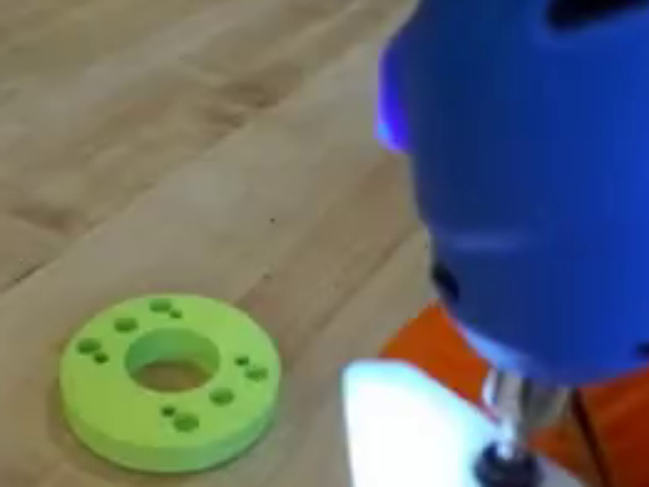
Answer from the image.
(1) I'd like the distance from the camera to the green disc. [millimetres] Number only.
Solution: 340
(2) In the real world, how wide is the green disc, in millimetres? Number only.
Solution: 86
